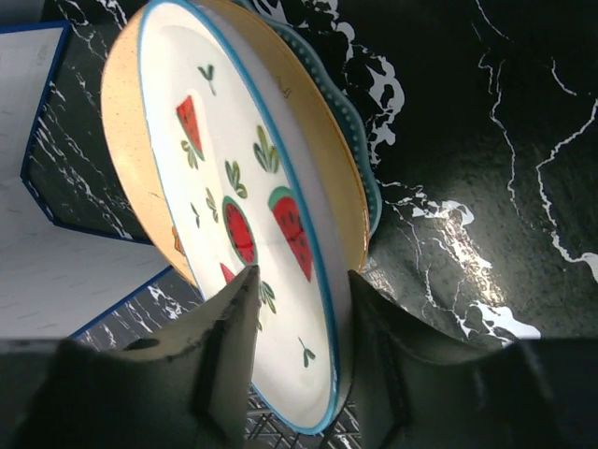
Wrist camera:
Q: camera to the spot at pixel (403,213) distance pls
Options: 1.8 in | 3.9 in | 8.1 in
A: 8.1 in
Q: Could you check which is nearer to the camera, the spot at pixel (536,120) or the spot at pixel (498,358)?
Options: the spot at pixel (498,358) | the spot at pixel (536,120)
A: the spot at pixel (498,358)
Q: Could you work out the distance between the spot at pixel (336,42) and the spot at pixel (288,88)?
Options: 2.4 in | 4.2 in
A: 2.4 in
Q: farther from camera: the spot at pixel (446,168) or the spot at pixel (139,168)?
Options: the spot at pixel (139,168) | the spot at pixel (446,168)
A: the spot at pixel (139,168)
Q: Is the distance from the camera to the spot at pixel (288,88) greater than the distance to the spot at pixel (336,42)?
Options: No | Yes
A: No
